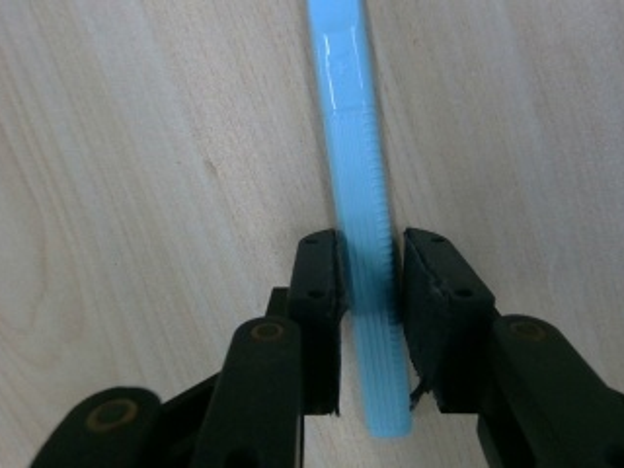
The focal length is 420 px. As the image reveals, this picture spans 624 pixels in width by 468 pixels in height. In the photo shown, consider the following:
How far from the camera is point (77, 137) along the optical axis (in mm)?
116

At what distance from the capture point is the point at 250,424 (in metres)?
0.051

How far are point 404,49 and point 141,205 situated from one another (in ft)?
0.260

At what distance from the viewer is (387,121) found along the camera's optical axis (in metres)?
0.104

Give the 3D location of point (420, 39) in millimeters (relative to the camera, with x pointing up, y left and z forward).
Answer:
(47, -26, 100)

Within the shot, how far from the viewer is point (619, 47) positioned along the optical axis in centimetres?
9.4

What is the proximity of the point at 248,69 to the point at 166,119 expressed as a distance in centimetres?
2.5

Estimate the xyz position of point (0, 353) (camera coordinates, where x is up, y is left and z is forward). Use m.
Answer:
(-0.036, 0.093, 0.132)

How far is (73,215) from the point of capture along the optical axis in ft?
0.395

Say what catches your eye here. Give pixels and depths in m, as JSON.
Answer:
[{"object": "blue toothbrush", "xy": [357, 195], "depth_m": 0.093}]

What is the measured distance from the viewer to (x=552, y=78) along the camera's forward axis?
3.83 inches

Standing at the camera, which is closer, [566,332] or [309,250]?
[309,250]

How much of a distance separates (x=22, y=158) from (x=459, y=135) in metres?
0.116

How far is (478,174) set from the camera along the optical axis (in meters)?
0.104

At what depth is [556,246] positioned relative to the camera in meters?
0.104

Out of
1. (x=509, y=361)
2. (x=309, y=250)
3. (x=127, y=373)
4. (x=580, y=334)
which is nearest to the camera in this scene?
(x=509, y=361)

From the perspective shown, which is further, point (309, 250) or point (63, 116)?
point (63, 116)

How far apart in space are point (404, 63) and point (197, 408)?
0.284 ft
